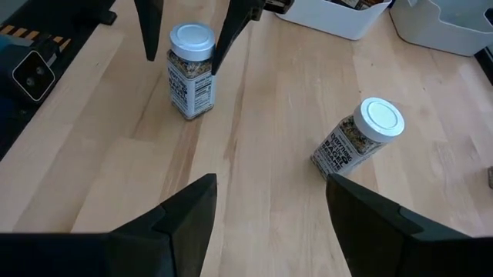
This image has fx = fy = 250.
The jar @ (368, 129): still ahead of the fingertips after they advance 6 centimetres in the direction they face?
Yes.
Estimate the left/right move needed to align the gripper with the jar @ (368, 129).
Maybe 0.100 metres right.
